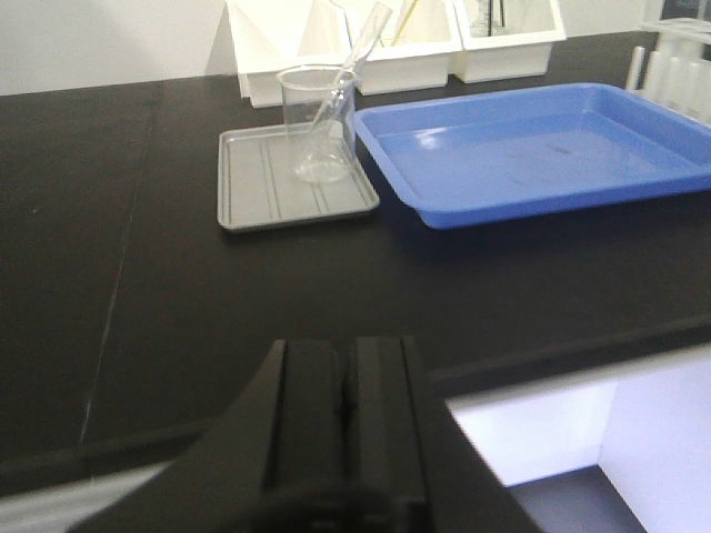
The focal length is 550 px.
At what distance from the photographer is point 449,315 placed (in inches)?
14.57

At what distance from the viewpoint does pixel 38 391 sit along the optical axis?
0.330 m

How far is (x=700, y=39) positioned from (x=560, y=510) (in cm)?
91.8

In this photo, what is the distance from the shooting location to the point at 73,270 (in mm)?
440

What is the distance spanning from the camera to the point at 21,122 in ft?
2.483

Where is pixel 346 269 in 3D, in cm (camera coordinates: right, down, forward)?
(0.3, 1.9, 42.1)

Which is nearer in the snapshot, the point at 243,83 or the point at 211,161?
the point at 211,161

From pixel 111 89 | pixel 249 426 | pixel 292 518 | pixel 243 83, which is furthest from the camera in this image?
pixel 111 89

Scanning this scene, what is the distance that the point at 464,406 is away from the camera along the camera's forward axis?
332mm

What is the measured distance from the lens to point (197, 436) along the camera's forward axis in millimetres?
298

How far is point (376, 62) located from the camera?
0.755 meters

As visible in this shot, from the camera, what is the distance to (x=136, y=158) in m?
0.633

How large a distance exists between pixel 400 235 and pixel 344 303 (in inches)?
3.87

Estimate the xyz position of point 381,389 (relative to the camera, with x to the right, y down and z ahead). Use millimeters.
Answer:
(7, 25, 96)

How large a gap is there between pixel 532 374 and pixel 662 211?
234 mm

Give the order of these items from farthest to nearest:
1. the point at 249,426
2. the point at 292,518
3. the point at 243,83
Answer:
the point at 243,83 > the point at 249,426 > the point at 292,518

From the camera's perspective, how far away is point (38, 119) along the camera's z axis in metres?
0.763

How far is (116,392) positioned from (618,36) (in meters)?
1.053

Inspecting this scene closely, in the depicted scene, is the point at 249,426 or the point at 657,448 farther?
the point at 657,448

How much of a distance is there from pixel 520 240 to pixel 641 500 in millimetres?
848

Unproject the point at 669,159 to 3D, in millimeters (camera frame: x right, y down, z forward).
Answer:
(327, -85, 550)

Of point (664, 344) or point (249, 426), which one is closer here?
point (249, 426)

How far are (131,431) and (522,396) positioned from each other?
0.760 feet
